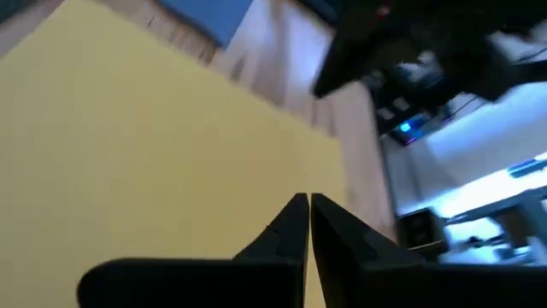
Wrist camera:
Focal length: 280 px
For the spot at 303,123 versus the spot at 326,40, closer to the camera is the spot at 303,123.
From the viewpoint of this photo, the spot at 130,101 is 8.7 inches away.
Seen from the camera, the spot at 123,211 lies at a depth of 7.0 inches.
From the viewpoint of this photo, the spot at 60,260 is 5.7 inches away.
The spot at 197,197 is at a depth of 8.6 inches.
